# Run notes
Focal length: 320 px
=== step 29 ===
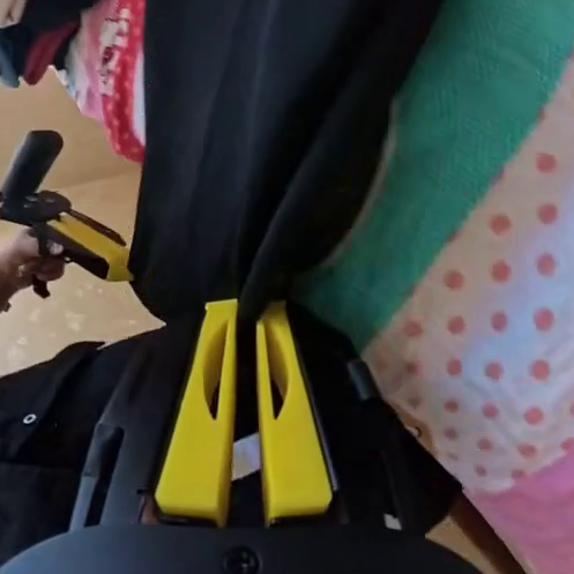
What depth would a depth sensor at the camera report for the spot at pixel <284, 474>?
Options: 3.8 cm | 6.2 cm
6.2 cm
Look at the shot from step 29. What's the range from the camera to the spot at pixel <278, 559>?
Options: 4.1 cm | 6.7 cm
4.1 cm
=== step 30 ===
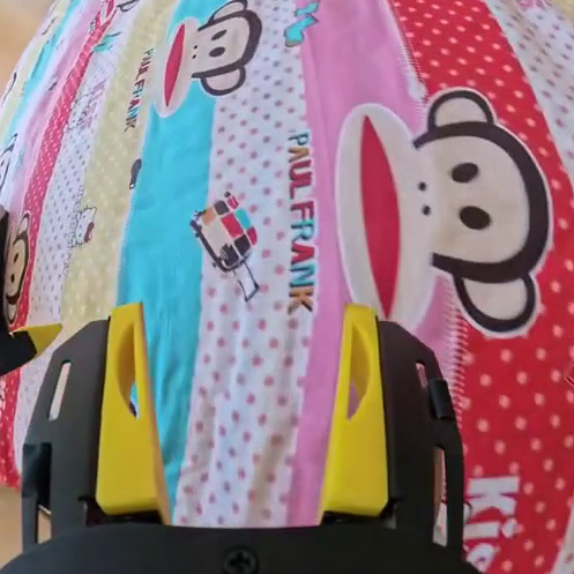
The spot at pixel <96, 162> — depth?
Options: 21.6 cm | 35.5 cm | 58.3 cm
35.5 cm
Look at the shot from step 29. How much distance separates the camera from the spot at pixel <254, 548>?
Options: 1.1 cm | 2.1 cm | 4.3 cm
4.3 cm
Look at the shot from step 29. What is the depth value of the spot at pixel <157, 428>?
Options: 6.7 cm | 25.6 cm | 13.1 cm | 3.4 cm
6.7 cm
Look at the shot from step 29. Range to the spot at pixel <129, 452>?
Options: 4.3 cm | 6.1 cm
6.1 cm
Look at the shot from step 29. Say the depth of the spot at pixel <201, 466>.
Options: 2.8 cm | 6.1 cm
6.1 cm
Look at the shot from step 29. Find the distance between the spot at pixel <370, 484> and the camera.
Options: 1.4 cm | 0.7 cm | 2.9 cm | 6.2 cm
6.2 cm
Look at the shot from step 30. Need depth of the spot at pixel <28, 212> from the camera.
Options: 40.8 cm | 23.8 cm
40.8 cm
